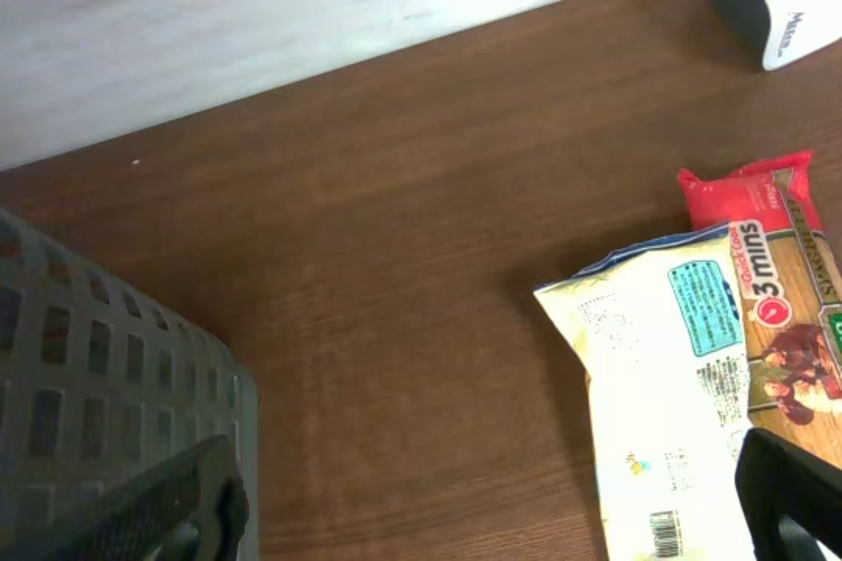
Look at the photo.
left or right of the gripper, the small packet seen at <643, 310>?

right

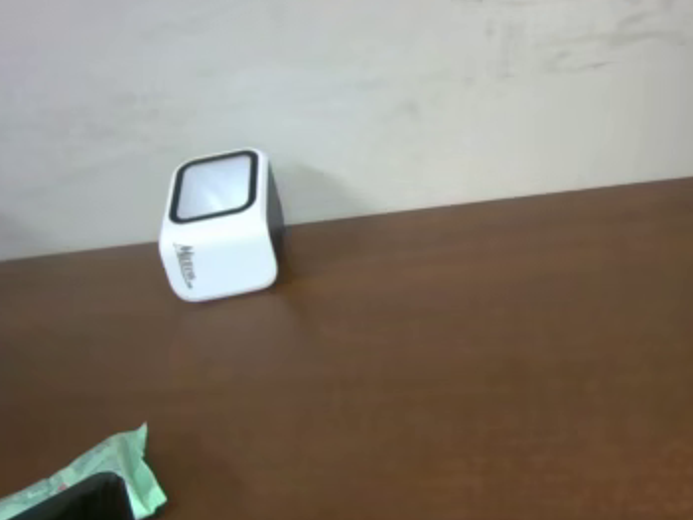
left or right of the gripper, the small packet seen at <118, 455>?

left

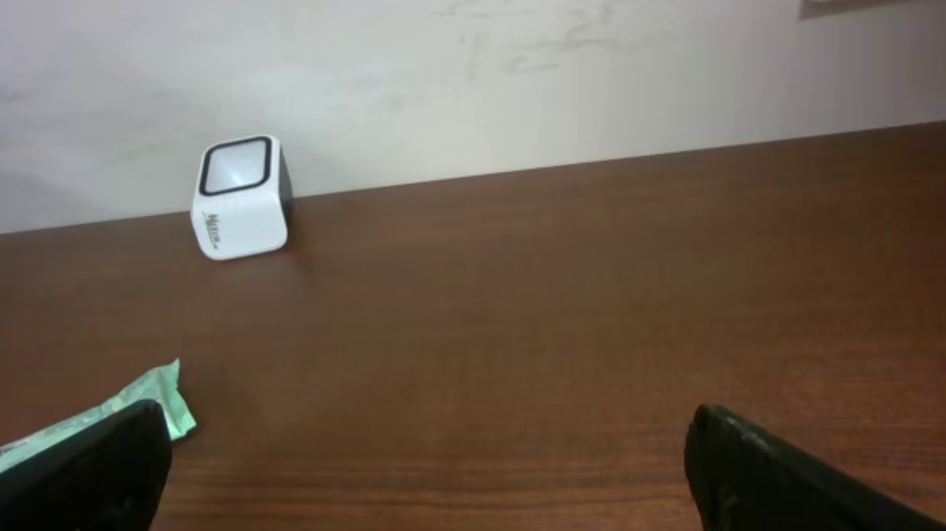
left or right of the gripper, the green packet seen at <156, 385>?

left

